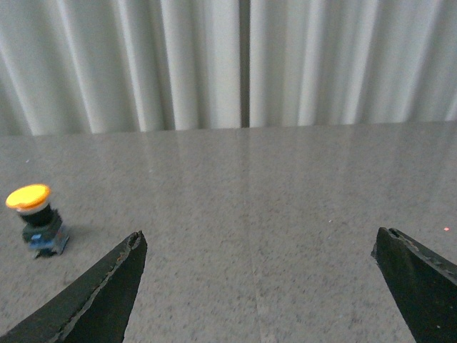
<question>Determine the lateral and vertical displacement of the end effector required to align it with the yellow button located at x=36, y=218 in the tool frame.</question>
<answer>21.1cm to the left; 11.8cm down</answer>
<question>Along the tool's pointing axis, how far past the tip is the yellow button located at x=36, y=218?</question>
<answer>15.6cm</answer>
